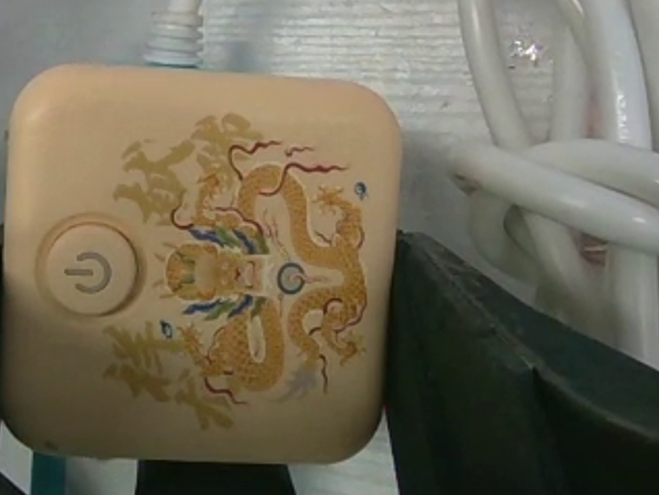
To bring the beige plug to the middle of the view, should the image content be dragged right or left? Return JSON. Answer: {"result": "right"}
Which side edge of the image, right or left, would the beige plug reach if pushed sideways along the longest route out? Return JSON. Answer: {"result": "right"}
